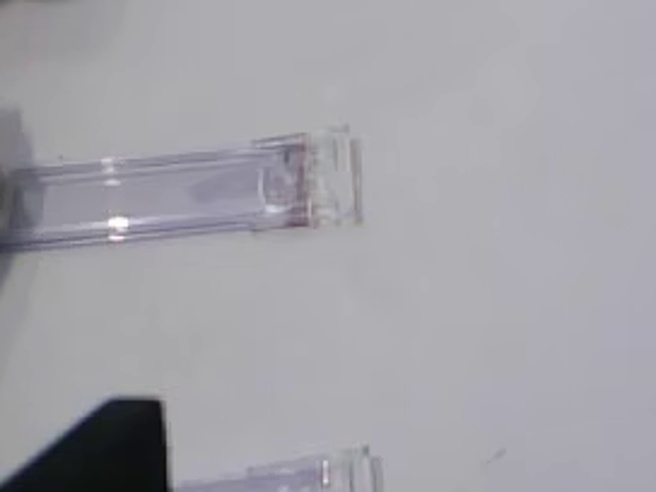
Query: How far off is pixel <647, 261> from whoever took this picture?
Result: About 364 mm
Query: What depth does the camera see pixel <295, 375> at?
Result: About 348 mm
Query: what is distance of pixel <218, 27> to the camera
Result: About 444 mm
Query: Which is more close to camera, pixel <575, 413> or pixel <295, 170>?
Result: Pixel <575, 413>
Query: What's the range from the camera to pixel <80, 97>?
Result: About 424 mm
Query: What distance separates pixel <526, 254> from the camera?
Result: About 369 mm
